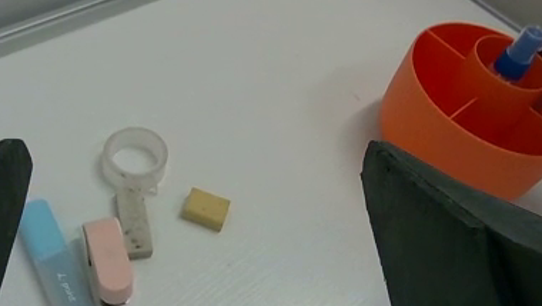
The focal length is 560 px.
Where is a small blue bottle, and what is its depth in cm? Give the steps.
Position in the image: (60, 272)
Edges: (45, 290), (83, 274)
Apparent size = √((83 − 45)² + (290 − 274)²) = 41 px
Actual size ≈ 2.6 cm
Depth = focal length × actual size ÷ apparent size = 560 × 2.6 ÷ 41 = 35.5 cm
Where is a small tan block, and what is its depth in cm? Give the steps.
Position in the image: (206, 210)
Edges: (186, 202), (226, 217)
Apparent size = √((226 − 186)² + (217 − 202)²) = 43 px
Actual size ≈ 3.2 cm
Depth = focal length × actual size ÷ apparent size = 560 × 3.2 ÷ 43 = 41.7 cm
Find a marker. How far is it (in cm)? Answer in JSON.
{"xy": [514, 62], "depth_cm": 41.1}
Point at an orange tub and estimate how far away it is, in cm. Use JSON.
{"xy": [469, 122], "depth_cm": 44.4}
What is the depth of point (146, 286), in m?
0.381
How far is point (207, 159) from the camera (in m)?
0.463
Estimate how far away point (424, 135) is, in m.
0.431
